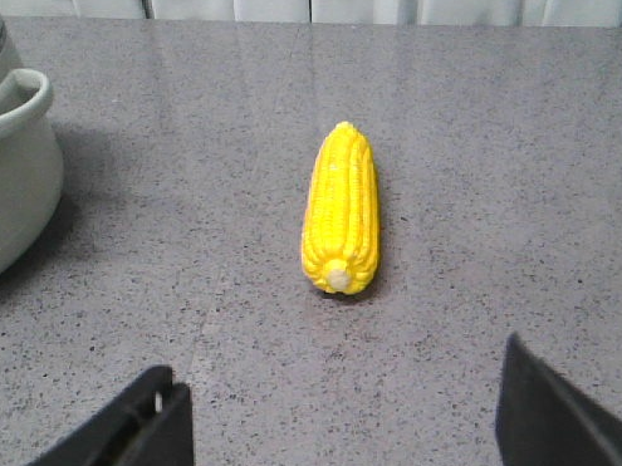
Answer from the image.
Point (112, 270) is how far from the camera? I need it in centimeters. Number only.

42.4

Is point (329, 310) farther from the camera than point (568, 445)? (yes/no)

yes

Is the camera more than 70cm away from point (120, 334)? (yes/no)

no

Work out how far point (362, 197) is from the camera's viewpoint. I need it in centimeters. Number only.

41.0

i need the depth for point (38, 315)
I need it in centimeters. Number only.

39.5

